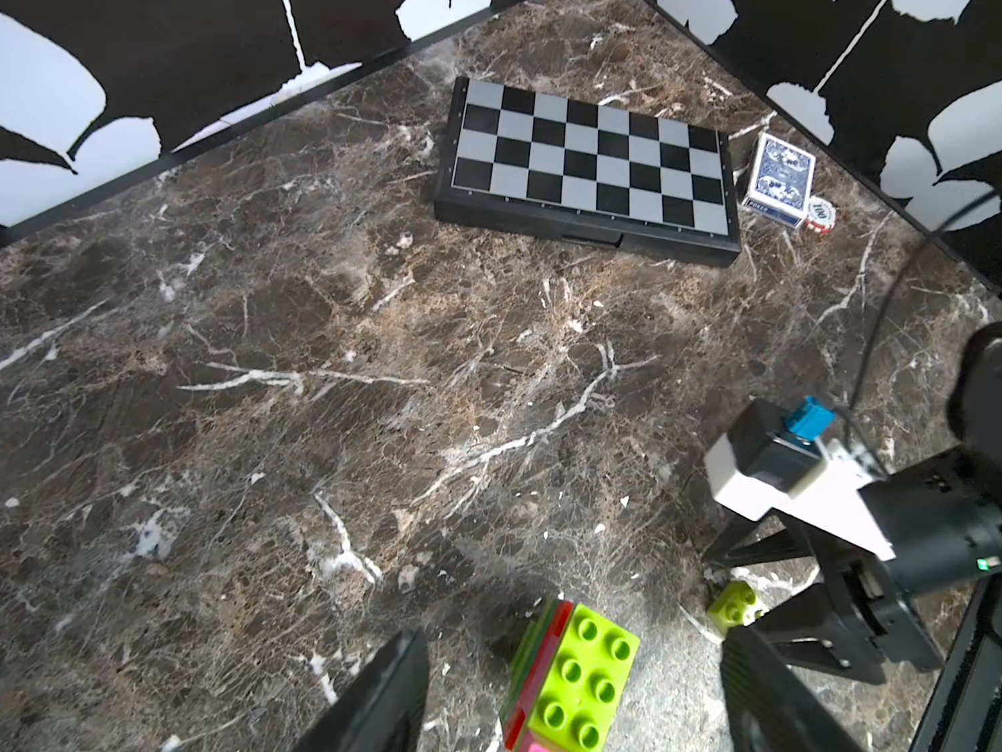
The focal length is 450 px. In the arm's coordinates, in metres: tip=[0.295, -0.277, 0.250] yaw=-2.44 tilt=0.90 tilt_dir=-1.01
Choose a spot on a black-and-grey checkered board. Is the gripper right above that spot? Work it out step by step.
Black-and-grey checkered board: pixel (590, 166)
Going straight down, the gripper lands at: (505, 619)
Gap right in the picture ≈ 0.058 m
Gap up in the picture ≈ 0.360 m
Picture right, in the arm's axes = (cos(yaw), sin(yaw)) = (cos(-2.44), sin(-2.44)) = (-0.764, -0.645)
Picture up, in the arm's axes = (-sin(yaw), cos(yaw)) = (0.645, -0.764)
Move = gap right · picture right + gap up · picture up = 0.058 · (-0.764, -0.645) + 0.360 · (0.645, -0.764) = (0.188, -0.312) m
Goal = tip + move = (0.295, -0.277) + (0.188, -0.312) = (0.483, -0.589) m
Length of the move = √(0.188² + (-0.312)²) = 0.364 m
Lined up (within 0.02 m)? 0.364 ≥ 0.02, so no
